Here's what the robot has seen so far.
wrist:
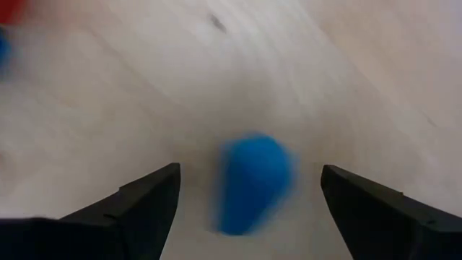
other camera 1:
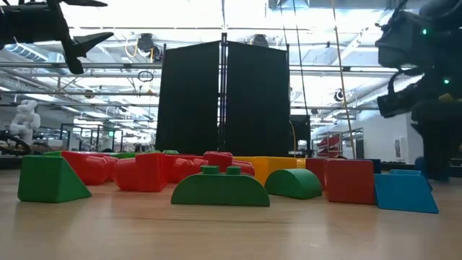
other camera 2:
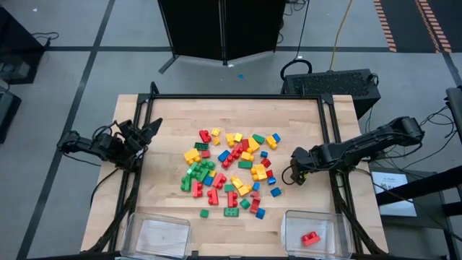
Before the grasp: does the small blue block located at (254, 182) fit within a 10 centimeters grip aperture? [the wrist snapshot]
Yep.
